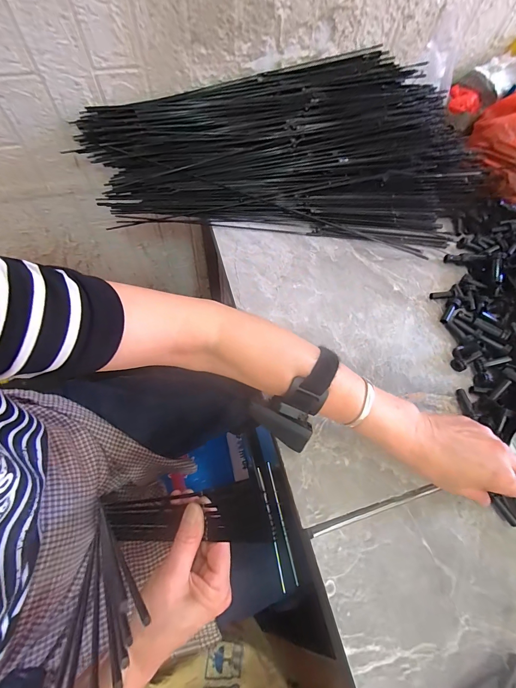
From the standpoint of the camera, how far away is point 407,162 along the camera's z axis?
48.8 cm

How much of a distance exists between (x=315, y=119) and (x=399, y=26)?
0.229 metres

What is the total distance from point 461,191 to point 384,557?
55.2 centimetres

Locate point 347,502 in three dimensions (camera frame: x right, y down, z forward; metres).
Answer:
(0.097, 0.171, 0.328)

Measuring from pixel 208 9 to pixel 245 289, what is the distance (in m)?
0.412

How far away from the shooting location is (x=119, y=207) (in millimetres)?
467

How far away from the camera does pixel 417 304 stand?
17.52 inches

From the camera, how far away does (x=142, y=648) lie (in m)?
0.242

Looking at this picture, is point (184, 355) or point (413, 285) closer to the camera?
point (184, 355)

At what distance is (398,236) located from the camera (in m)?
0.496

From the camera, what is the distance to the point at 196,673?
424 mm

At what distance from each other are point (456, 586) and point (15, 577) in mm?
401

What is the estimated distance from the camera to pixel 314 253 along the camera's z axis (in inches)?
18.54

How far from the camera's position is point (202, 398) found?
510 millimetres

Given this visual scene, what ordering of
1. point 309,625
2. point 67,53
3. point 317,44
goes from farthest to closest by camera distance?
point 309,625, point 317,44, point 67,53

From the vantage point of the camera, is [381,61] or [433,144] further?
[381,61]

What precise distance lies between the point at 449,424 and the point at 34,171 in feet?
2.532

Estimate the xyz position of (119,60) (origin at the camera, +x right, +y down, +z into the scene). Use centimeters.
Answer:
(-21.3, -43.5, 46.7)

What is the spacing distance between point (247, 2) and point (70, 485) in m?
0.725

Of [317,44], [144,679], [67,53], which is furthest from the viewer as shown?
[317,44]

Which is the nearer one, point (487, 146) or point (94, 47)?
point (94, 47)

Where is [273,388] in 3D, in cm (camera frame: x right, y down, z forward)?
(1.5, 4.3, 28.8)

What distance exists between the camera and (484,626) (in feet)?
0.948
